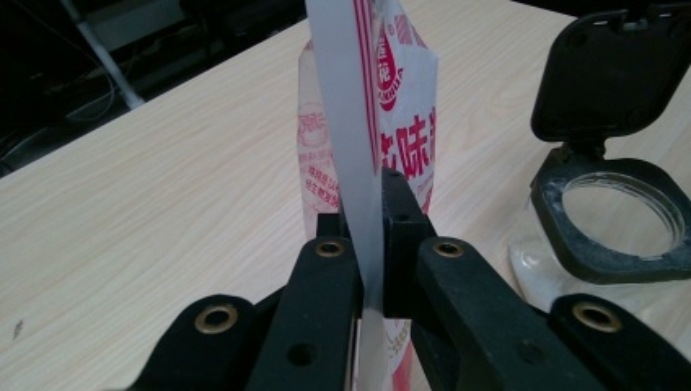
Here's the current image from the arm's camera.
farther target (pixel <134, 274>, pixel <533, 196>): pixel <134, 274>
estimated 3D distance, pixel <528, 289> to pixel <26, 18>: 1647 millimeters
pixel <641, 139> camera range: 326 millimeters
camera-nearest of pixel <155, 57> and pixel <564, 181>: pixel <564, 181>
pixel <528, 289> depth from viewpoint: 244 millimeters
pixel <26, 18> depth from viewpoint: 1176 millimeters
